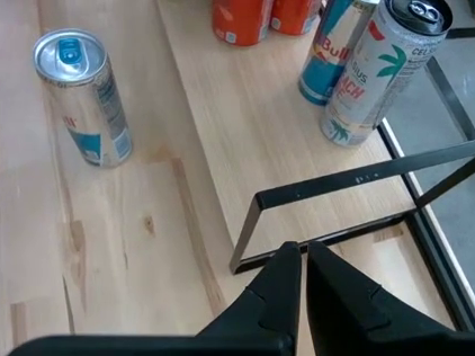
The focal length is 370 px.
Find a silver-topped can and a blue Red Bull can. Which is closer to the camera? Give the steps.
Silver-topped can: at (71, 61), depth ≈ 27.1 cm
Blue Red Bull can: at (334, 47), depth ≈ 33.6 cm
Depths: 27.1 < 33.6
Closer: silver-topped can
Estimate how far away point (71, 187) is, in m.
0.367
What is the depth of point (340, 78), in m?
0.340
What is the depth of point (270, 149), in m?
0.378
